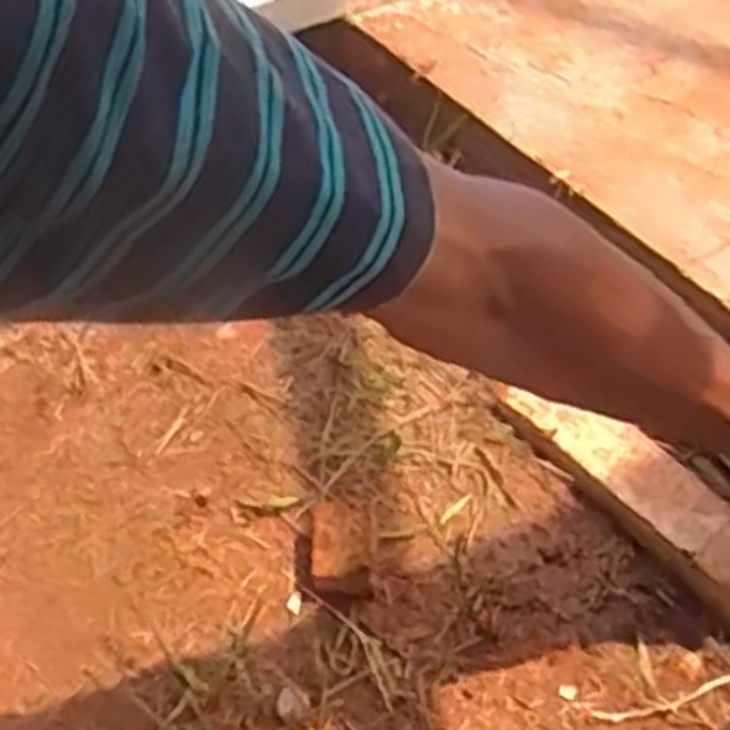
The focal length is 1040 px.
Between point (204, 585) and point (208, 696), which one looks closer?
point (208, 696)

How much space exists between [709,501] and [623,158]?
0.339 meters

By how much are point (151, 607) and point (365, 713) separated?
158 mm

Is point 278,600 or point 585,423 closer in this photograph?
point 278,600

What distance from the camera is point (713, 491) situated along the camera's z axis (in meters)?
0.705

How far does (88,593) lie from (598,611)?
0.329 metres

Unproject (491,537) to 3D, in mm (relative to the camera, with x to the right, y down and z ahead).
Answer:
(86, 118, 699)

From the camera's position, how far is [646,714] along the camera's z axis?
0.608 metres

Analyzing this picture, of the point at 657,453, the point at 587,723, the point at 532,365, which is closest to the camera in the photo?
the point at 532,365

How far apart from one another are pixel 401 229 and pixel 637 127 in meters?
0.661

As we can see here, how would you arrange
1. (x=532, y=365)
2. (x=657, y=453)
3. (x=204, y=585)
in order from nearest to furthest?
(x=532, y=365) → (x=204, y=585) → (x=657, y=453)

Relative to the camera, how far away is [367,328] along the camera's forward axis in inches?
31.80

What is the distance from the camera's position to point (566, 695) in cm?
61.4

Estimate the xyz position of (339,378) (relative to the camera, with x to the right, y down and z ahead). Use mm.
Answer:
(-19, 11, 778)

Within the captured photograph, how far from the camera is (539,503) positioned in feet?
2.357

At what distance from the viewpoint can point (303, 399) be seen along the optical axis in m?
0.768

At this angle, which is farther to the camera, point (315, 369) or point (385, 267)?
point (315, 369)

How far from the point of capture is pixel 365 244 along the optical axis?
32.7cm

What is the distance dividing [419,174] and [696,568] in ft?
1.392

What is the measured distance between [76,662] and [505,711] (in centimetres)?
26.4

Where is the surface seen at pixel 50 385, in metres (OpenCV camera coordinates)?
(-0.236, 0.016, 0.781)

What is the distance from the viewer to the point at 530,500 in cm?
72.1

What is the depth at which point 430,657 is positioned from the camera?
628 mm
